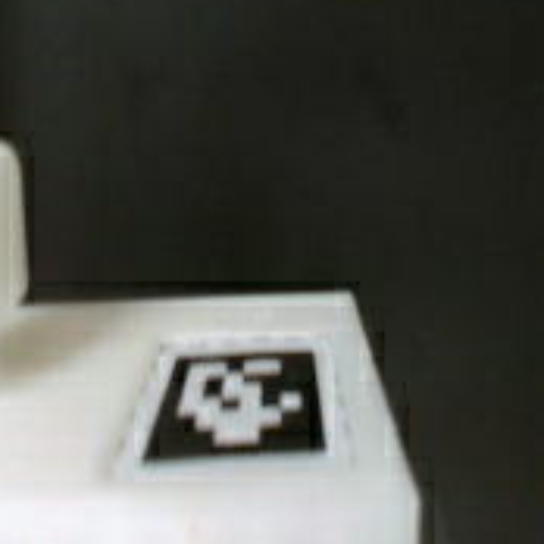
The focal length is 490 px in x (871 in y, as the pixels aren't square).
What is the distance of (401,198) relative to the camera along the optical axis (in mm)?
134

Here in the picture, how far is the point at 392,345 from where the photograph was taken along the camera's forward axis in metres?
0.140

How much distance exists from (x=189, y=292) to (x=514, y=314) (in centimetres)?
9.2

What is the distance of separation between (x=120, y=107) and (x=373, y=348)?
0.078 m

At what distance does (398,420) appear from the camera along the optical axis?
0.472 feet

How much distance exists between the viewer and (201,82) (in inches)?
5.09

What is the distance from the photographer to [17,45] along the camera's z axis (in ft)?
0.420

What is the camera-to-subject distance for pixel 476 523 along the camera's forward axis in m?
0.149

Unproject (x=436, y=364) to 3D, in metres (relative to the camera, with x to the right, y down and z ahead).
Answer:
(0.047, 0.015, 0.141)

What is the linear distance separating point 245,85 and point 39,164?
0.183 feet

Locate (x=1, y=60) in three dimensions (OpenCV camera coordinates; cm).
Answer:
(-6.9, -3.0, 12.9)

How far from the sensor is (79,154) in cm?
13.2

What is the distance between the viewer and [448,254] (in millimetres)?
136

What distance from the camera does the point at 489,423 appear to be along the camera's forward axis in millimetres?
144

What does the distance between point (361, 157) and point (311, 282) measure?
2.4 cm

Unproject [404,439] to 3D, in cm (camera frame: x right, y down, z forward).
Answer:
(3.9, 2.8, 14.5)

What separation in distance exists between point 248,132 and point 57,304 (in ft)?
0.194

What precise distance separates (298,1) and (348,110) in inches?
0.81
